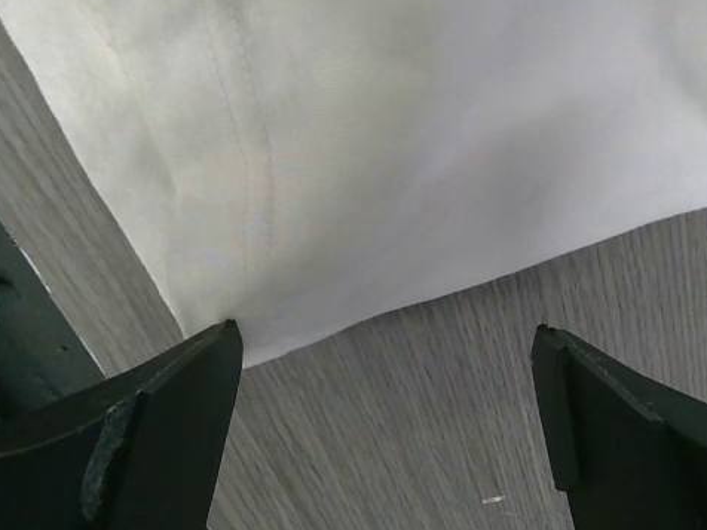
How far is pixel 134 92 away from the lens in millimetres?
131

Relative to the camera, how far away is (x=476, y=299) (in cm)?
17.6

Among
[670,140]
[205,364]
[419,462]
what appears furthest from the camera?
[419,462]

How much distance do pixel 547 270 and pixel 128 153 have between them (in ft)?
0.394

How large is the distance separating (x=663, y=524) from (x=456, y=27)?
0.357 ft

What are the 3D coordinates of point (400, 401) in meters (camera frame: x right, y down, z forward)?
(0.015, 0.044, 0.188)

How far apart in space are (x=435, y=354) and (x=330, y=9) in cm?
10.4

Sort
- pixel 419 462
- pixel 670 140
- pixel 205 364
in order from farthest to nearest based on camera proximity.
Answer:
pixel 419 462 → pixel 670 140 → pixel 205 364

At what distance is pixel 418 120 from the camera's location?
0.470 ft

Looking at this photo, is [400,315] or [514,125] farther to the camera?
[400,315]

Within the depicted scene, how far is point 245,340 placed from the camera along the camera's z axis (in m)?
0.169

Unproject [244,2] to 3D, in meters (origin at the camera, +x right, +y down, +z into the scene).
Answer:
(-0.023, -0.055, 0.124)

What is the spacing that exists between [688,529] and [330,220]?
0.109m

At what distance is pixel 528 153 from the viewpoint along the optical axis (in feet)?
0.487

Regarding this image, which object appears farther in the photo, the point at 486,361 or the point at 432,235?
the point at 486,361

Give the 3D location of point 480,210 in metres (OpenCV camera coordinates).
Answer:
(0.035, -0.015, 0.156)

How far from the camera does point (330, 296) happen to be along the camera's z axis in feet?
0.550

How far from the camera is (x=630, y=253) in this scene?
0.174 metres

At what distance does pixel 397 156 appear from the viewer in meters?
0.148

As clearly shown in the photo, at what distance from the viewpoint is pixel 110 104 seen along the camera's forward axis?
13.7 cm

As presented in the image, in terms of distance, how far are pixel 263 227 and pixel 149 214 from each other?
1.12 inches

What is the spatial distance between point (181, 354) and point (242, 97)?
0.059 meters
